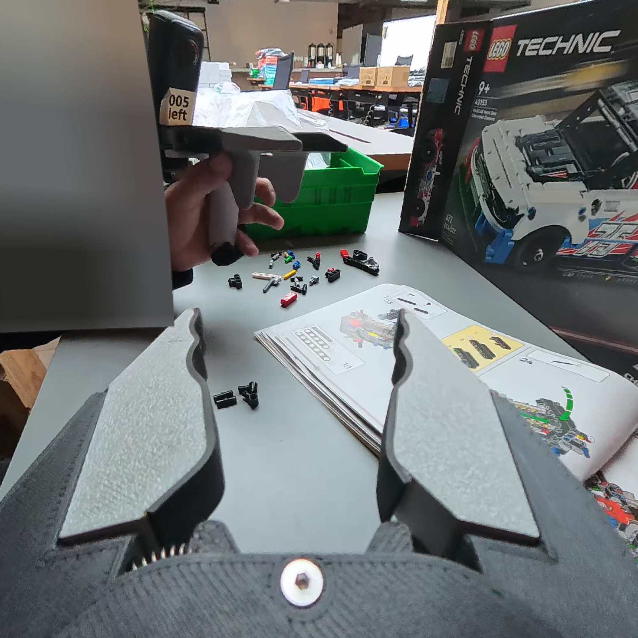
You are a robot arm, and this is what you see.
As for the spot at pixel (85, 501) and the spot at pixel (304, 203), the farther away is the spot at pixel (304, 203).
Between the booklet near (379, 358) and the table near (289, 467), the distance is 134 mm.
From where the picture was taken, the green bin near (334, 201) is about 547 mm away.
